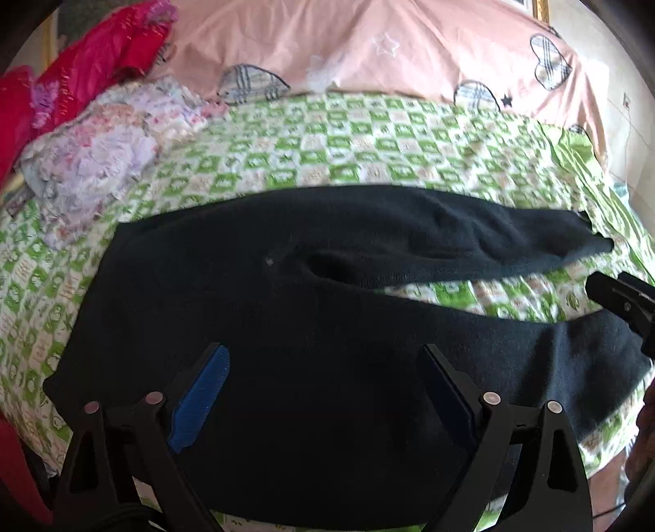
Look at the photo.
What's the camera depth reading for the spot at (x=363, y=419) in inches?
=> 5.1
Which one is farther, camera-wise: the spot at (x=212, y=434) or the green checked bedsheet @ (x=368, y=142)?
=> green checked bedsheet @ (x=368, y=142)
Say which is more distant from the camera: the spot at (x=304, y=212) or the spot at (x=367, y=108).
=> spot at (x=367, y=108)
Given the spot at (x=129, y=259) and the spot at (x=254, y=129), return the one closer to the camera.
=> spot at (x=129, y=259)
Check whether the distance from the camera to the spot at (x=260, y=158) is below 10 inches. Yes or no?
=> No.
